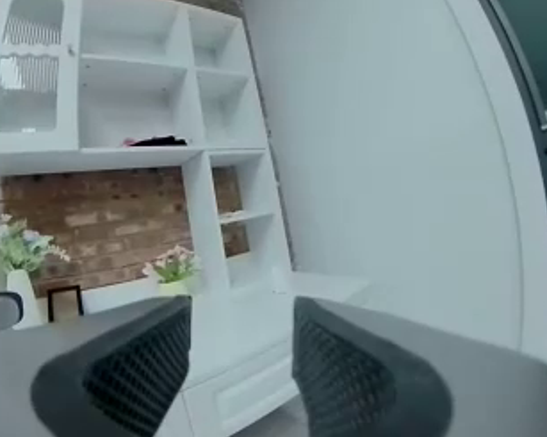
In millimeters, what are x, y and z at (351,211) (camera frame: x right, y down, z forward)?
(342, -26, 1175)

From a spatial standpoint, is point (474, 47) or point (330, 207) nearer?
point (474, 47)

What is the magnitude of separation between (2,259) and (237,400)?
2.093ft

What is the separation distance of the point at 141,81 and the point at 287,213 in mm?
974

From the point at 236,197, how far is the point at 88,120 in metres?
0.75

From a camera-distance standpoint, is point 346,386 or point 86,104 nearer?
point 346,386

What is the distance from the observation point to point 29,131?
518 millimetres

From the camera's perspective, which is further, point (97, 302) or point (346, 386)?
point (97, 302)

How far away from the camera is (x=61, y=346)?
61 mm

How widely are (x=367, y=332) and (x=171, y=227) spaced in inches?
43.08

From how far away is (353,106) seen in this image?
1.06m

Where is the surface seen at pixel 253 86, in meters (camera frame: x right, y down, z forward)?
(-0.074, -0.557, 1.045)

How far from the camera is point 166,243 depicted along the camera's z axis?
41.90 inches

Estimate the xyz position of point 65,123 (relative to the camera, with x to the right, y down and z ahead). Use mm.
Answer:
(-563, -239, 564)

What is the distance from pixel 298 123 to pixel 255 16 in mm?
787

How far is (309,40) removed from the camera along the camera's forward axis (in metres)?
1.13

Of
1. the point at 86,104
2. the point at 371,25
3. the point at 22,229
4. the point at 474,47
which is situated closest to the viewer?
the point at 22,229

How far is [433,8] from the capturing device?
28.34 inches

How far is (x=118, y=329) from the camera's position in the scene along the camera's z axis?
0.08 m

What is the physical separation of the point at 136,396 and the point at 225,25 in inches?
52.77

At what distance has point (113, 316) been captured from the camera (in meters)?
0.09

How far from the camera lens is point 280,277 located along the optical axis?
84.1 centimetres

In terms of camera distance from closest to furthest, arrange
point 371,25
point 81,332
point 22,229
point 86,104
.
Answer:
point 81,332
point 22,229
point 86,104
point 371,25
